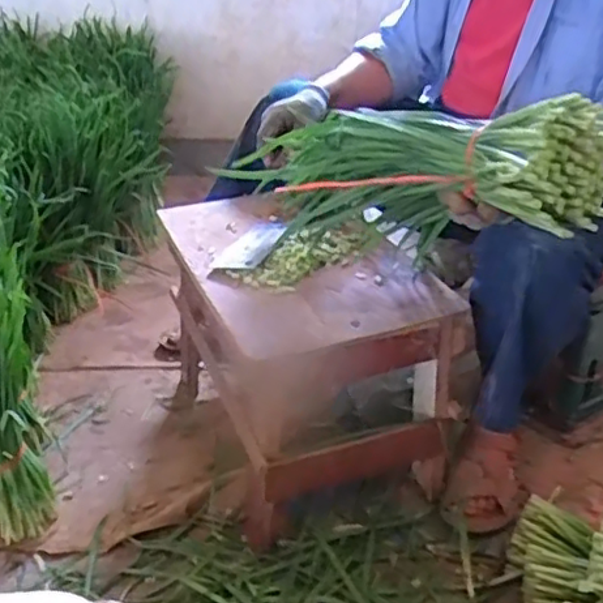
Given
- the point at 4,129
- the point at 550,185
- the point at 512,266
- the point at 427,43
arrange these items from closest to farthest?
the point at 550,185 → the point at 512,266 → the point at 427,43 → the point at 4,129

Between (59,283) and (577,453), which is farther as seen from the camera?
(59,283)

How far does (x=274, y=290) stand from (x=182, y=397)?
481mm

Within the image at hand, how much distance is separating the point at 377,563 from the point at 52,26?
2223 mm

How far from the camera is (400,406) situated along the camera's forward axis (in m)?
1.192

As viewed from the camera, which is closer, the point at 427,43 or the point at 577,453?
the point at 577,453

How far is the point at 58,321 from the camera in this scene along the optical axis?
1.706 m

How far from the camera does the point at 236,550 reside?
1.087 metres

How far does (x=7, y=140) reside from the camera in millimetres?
1552

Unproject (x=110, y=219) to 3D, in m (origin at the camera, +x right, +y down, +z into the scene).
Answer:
(-0.503, -0.215, 1.955)

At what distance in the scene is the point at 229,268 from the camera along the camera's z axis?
1.116 meters

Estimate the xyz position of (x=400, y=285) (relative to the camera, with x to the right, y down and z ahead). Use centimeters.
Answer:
(13.8, -2.3, 105.7)

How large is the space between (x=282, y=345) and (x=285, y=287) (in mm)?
143

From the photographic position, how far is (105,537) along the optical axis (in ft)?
3.747

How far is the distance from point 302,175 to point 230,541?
54.4cm

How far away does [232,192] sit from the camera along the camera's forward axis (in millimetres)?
1397

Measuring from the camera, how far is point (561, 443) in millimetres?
1268

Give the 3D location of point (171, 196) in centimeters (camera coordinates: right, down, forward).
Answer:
(-41.8, -33.7, 239.9)

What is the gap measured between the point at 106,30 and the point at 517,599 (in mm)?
2108

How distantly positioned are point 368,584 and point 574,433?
489 mm

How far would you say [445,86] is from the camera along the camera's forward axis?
1.383 meters

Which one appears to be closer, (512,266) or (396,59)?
(512,266)

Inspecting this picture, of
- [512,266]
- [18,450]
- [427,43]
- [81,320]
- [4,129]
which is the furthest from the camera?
[81,320]
